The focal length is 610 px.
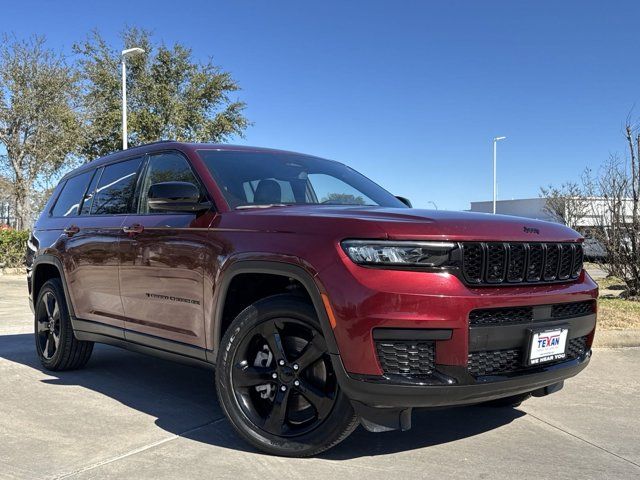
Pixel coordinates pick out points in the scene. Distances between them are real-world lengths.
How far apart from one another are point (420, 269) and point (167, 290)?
1.87 m

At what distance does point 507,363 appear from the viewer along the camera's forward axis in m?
3.16

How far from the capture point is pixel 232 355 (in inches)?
138

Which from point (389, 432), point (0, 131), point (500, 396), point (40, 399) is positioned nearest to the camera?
point (500, 396)

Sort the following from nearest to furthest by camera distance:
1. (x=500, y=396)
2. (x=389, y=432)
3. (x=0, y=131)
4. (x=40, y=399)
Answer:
(x=500, y=396) < (x=389, y=432) < (x=40, y=399) < (x=0, y=131)

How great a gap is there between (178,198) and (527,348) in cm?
223

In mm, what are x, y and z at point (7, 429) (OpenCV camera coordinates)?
(-2018, 1224, 3924)

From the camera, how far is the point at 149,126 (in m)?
21.6

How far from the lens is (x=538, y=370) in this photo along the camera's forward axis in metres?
3.27

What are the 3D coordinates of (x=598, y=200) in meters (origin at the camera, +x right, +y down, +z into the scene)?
(5.42, -0.77, 11.82)

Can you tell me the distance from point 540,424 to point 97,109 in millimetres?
20853

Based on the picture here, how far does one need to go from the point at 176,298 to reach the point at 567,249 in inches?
97.0

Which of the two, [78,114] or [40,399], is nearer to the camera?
[40,399]

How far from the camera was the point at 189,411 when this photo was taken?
4312 millimetres

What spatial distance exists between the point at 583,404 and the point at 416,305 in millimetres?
2606

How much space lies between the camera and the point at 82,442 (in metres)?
3.67

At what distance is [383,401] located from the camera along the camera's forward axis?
293 centimetres

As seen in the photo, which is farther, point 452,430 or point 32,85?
point 32,85

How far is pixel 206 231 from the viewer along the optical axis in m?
3.78

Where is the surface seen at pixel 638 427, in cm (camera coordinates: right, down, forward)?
(220, 129, 420)

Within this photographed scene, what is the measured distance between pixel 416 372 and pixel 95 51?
22684 millimetres

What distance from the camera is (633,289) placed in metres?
10.3
